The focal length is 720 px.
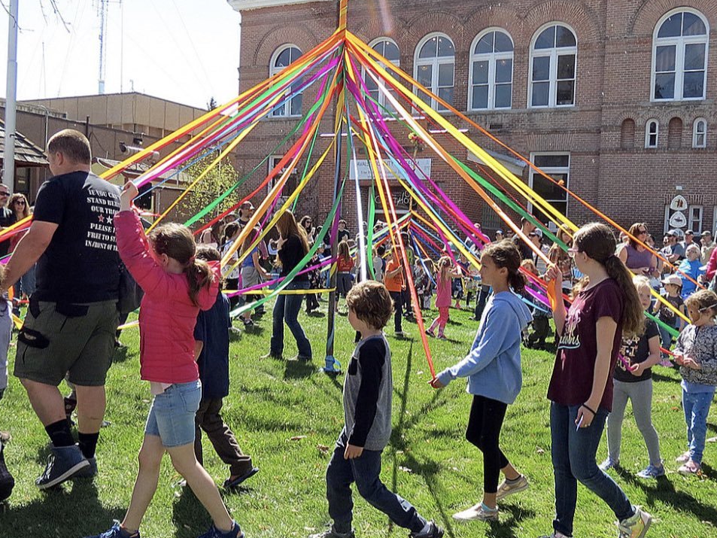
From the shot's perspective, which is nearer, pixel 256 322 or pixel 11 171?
pixel 256 322

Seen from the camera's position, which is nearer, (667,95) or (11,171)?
(11,171)

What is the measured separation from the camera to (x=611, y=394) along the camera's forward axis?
3.44m

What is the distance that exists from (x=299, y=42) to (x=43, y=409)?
65.9ft

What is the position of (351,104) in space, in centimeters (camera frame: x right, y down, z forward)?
(-13, -318, 1388)

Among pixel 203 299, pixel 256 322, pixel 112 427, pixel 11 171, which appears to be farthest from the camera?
pixel 11 171

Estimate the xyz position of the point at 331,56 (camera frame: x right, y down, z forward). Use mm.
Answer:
(-253, -1991, 6710)

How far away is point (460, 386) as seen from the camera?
690 cm

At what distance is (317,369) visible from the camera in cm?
725

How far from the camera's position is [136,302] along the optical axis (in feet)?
13.6

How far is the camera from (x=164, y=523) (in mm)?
3692

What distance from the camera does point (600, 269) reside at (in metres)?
3.40

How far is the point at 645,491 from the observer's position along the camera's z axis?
4.44m

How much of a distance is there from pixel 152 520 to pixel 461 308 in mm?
10985

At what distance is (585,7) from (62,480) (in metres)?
18.8

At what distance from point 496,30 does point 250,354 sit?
51.2ft

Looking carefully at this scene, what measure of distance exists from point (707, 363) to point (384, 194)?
287 cm

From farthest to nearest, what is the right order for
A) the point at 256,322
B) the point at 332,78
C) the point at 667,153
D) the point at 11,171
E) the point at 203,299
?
the point at 667,153 > the point at 11,171 > the point at 256,322 > the point at 332,78 > the point at 203,299

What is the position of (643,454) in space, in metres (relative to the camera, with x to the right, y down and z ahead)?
(2.05, 1.33, 5.10)

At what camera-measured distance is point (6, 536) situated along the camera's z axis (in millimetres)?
3451

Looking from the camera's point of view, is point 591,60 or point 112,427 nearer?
point 112,427

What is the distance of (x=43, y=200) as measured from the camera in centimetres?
375

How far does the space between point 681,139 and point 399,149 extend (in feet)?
47.2
